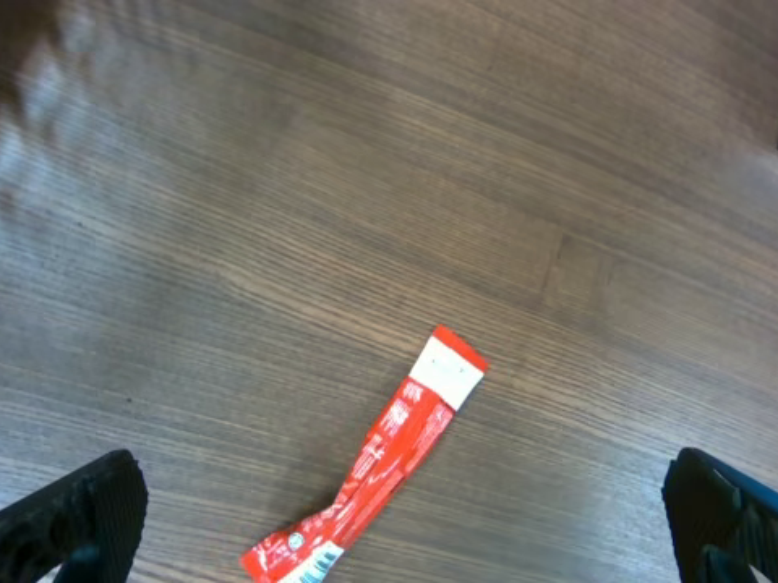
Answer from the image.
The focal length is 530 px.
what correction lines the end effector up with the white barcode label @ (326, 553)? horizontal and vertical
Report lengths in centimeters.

left: 3.6 centimeters / down: 14.1 centimeters

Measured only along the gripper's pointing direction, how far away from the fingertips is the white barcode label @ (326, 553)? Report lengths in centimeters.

9.3 centimeters

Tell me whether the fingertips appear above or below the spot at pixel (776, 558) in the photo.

above

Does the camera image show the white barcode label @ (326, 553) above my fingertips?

no

